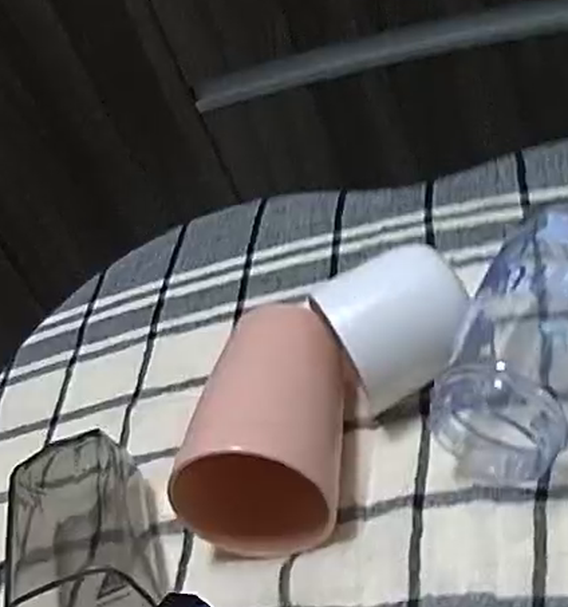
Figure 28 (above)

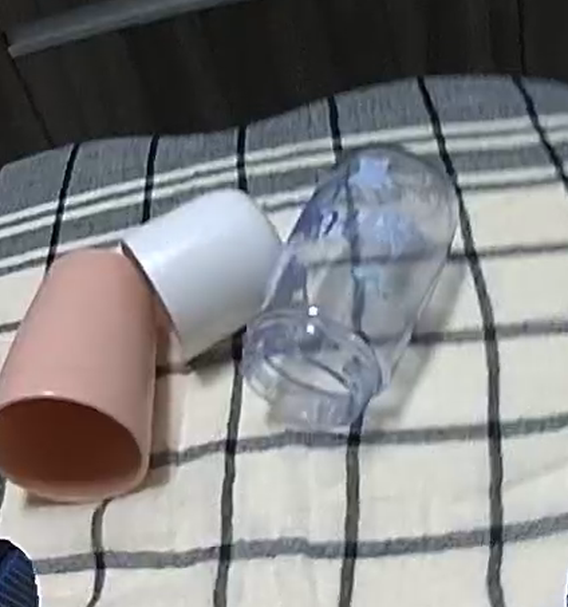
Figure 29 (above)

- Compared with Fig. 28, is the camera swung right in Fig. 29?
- yes
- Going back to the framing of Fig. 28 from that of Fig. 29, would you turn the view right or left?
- left
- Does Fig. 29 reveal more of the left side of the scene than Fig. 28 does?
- no
